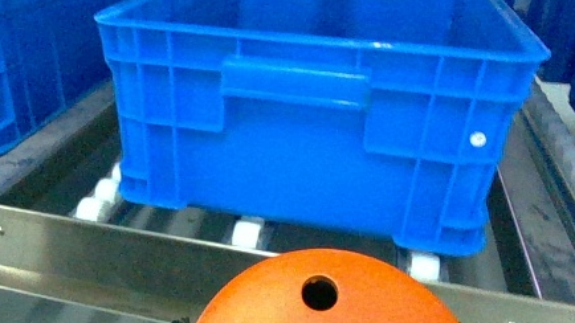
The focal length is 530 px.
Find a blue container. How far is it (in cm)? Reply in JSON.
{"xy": [325, 90], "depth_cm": 36.6}
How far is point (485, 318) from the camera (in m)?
0.371
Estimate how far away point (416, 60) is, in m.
0.353
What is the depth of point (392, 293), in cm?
7.6
